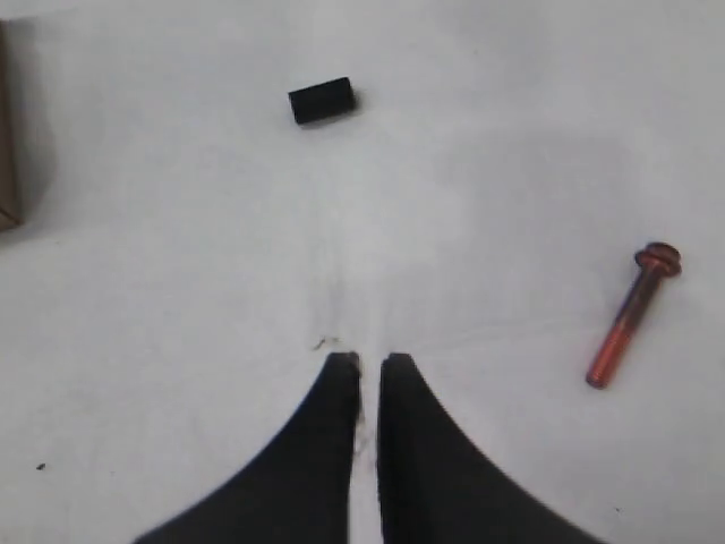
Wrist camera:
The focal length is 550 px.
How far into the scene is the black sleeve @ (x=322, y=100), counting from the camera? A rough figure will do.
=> 296 millimetres.
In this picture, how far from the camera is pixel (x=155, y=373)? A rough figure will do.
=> 255 millimetres.
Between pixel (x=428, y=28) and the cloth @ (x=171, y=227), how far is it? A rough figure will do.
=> 185 millimetres.
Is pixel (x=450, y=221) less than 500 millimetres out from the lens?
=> Yes.
